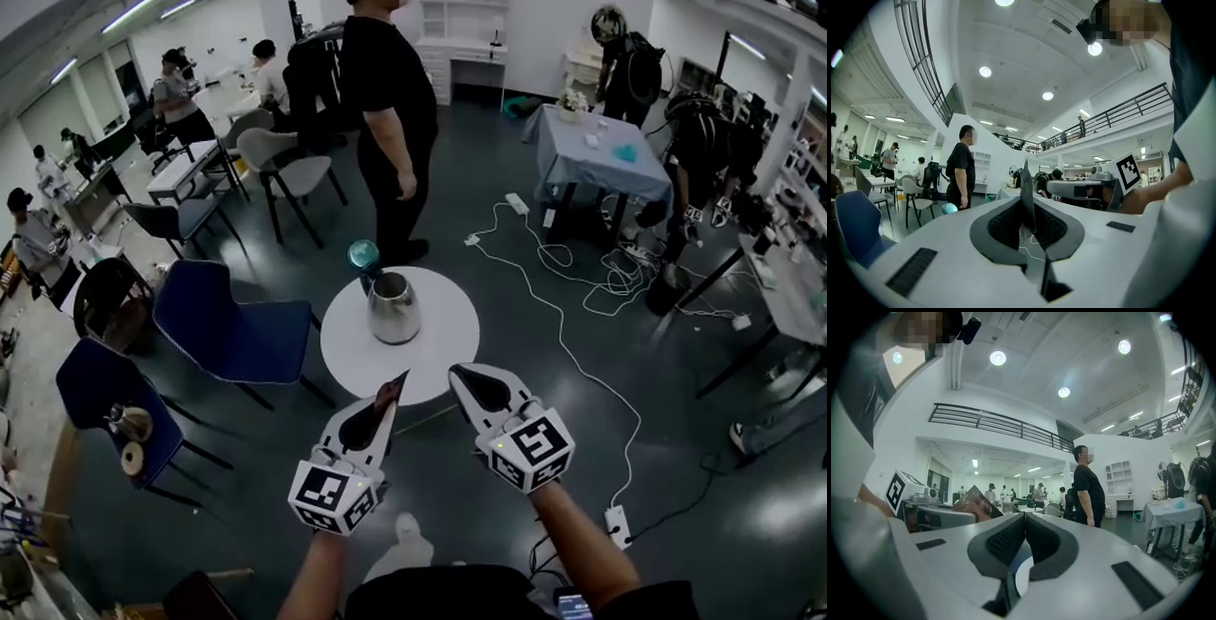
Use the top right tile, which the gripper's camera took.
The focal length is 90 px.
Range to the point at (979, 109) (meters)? Around 7.70 meters.
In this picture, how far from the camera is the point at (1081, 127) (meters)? Around 4.55 meters.
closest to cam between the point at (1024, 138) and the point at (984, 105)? The point at (984, 105).
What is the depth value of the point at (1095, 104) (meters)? Around 3.93 meters.
